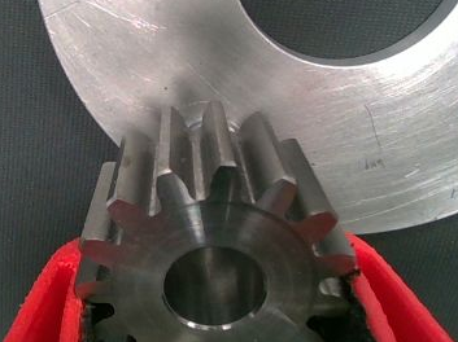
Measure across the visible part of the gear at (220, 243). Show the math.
Physical span ≈ 3.6 cm
Edge pixels: (112, 307), (319, 186)
Span in the image = √((319 − 112)² + (307 − 186)²) = 240 px
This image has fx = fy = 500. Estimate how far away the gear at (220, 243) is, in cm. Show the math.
Depth = focal length × physical span ÷ span in the image = 500 × 3.6 ÷ 240 = 7.5 cm
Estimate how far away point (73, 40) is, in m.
0.113
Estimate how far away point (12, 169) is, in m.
0.133
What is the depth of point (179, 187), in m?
0.070
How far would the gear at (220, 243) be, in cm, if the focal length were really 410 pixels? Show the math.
Depth = focal length × physical span ÷ span in the image = 410 × 3.6 ÷ 240 = 6.2 cm
